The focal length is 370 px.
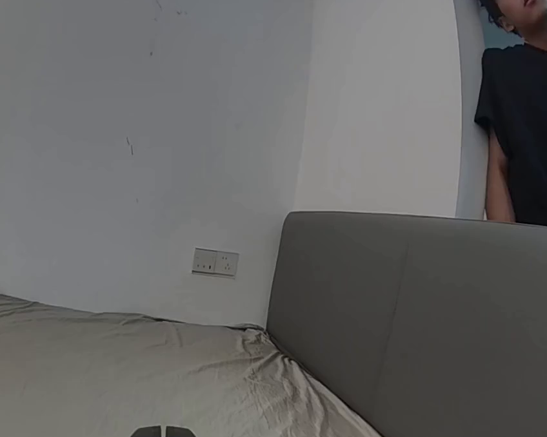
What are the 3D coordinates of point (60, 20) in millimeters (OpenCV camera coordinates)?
(-770, -829, 1155)

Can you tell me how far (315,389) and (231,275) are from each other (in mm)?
607

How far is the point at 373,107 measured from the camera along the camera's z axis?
42.73 inches

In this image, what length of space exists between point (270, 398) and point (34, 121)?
123.7 centimetres

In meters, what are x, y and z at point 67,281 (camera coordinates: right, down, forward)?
(-0.754, 0.223, 1.182)

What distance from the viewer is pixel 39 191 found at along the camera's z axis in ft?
3.741

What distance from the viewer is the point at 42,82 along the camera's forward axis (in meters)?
1.139

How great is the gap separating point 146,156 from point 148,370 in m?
0.786

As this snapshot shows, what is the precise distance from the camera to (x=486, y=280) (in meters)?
0.576

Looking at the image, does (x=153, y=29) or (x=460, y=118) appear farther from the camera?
(x=153, y=29)

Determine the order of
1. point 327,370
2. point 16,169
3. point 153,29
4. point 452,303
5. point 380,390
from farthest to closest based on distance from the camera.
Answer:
point 153,29 > point 16,169 > point 327,370 > point 380,390 > point 452,303

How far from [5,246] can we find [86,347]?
579 millimetres

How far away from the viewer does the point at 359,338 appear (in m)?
0.865

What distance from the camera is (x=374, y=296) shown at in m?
0.852

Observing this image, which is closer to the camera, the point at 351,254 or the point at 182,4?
the point at 351,254

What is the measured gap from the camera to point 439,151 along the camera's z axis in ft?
2.696

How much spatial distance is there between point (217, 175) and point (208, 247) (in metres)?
0.279

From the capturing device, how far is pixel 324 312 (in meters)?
1.052

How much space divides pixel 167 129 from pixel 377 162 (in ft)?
2.499

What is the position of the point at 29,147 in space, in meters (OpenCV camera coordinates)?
(-0.871, -0.293, 1.125)

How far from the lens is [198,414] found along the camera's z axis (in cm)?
68.5

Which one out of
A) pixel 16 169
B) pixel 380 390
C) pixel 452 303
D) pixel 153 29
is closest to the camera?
pixel 452 303
